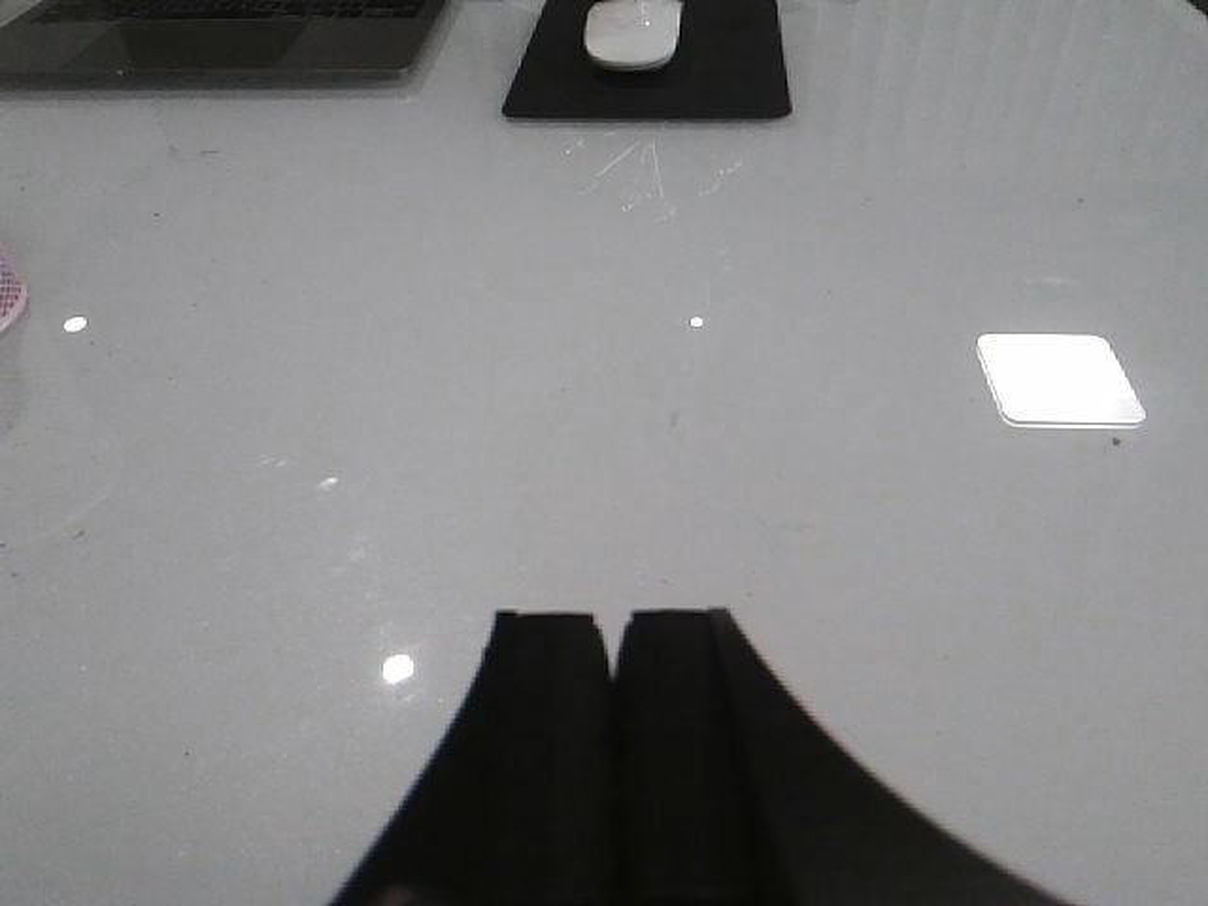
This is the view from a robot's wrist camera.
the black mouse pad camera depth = 0.579 meters
